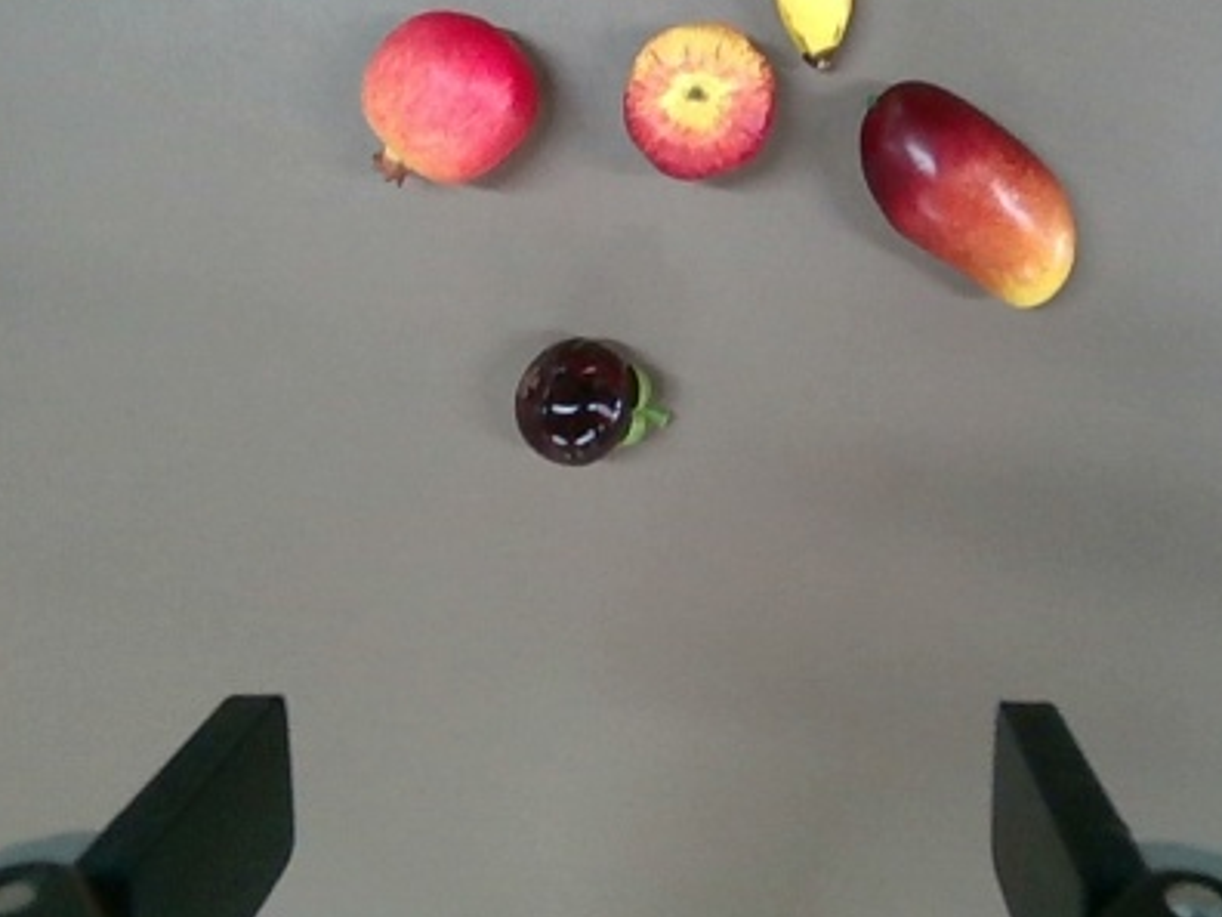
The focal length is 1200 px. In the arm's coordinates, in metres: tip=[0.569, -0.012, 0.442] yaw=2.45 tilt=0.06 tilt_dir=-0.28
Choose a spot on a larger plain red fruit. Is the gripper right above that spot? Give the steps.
Larger plain red fruit: pixel (448, 84)
Going straight down, the gripper lands at: (749, 334)
Gap right in the image: about -0.130 m
Gap up in the image: about 0.124 m
Image right, in the arm's axes = (cos(yaw), sin(yaw)) = (cos(2.45), sin(2.45)) = (-0.770, 0.638)
Image up, in the arm's axes = (-sin(yaw), cos(yaw)) = (-0.638, -0.770)
Move = gap right * image right + gap up * image up = -0.130 * (-0.770, 0.638) + 0.124 * (-0.638, -0.770) = (0.021, -0.178) m
Target = tip + move = (0.569, -0.012) + (0.021, -0.178) = (0.590, -0.190) m
Distance to move = sqrt(0.021^2 + (-0.178)^2) = 0.179 m
Lined up (within 0.02 m)? 0.179 >= 0.02, so no
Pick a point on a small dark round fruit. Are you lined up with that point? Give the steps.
Small dark round fruit: pixel (578, 399)
Going straight down, the gripper lands at: (749, 334)
Gap right in the image: about -0.080 m
Gap up in the image: about -0.023 m
Image right, in the arm's axes = (cos(yaw), sin(yaw)) = (cos(2.45), sin(2.45)) = (-0.770, 0.638)
Image up, in the arm's axes = (-sin(yaw), cos(yaw)) = (-0.638, -0.770)
Move = gap right * image right + gap up * image up = -0.080 * (-0.770, 0.638) + (-0.023) * (-0.638, -0.770) = (0.076, -0.033) m
Target = tip + move = (0.569, -0.012) + (0.076, -0.033) = (0.645, -0.045) m
Distance to move = sqrt(0.076^2 + (-0.033)^2) = 0.083 m
Lined up (within 0.02 m)? 0.083 >= 0.02, so no
